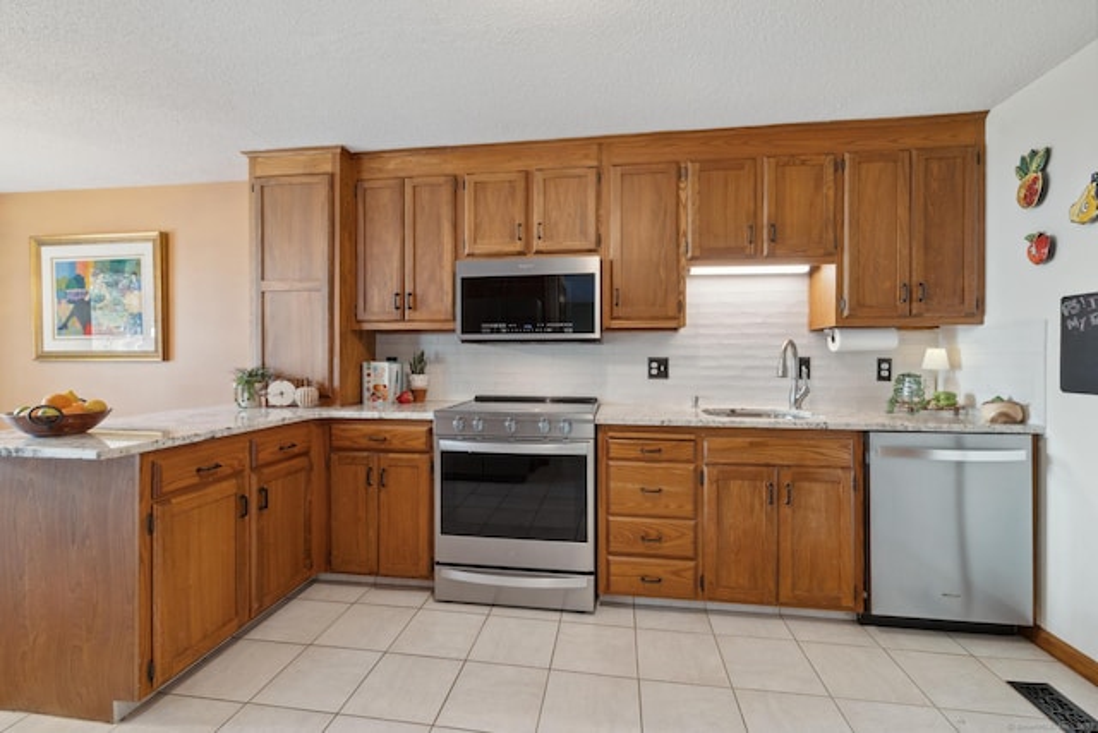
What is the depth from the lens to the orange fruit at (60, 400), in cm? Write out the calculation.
Opposite edges: (41, 404), (78, 397)
Actual size across the line of sight ≈ 13.0 cm
Apparent size = √((78 − 41)² + (404 − 397)²) = 38 px
Focal length ≈ 520 px
Distance from the camera = focal length × actual size ÷ apparent size = 520 × 13.0 ÷ 38 = 177.9 cm
